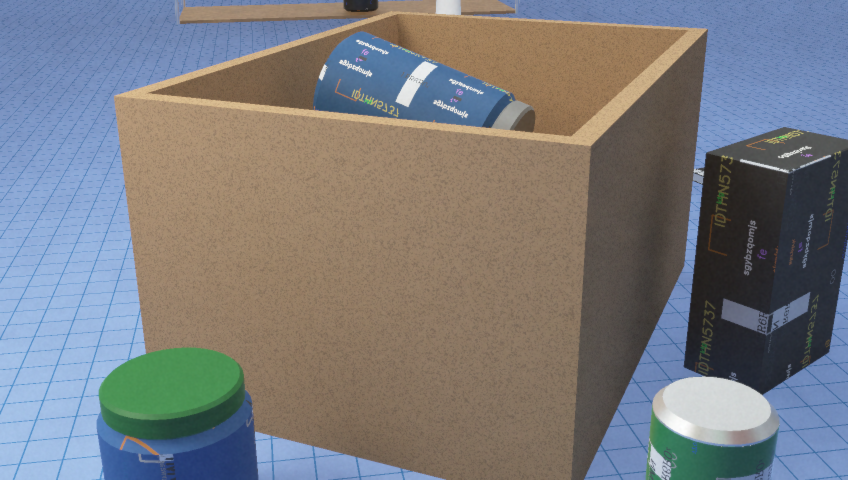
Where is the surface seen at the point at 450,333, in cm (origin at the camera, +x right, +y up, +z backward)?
(1.5, -5.4, -55.2)

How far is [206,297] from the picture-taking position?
61.8cm

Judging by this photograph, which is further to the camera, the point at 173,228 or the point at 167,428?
the point at 173,228

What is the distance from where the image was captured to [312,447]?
623 mm

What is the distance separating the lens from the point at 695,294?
2.275ft

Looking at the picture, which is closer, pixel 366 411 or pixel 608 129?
pixel 608 129

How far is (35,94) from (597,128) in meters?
1.333

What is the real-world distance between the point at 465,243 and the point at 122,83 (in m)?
1.309

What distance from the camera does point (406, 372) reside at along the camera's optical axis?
0.574 metres

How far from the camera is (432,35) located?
35.84 inches

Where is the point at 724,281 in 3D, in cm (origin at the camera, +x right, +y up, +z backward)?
(21.0, -2.9, -67.2)

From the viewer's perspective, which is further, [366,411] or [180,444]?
[366,411]

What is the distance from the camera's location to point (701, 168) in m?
1.153

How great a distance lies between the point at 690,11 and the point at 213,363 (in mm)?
2206

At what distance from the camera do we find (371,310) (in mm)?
569

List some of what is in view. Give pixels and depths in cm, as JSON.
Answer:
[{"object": "box", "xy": [768, 257], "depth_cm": 64.1}]

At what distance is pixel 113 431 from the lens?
0.487 metres

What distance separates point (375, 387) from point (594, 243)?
6.48 inches
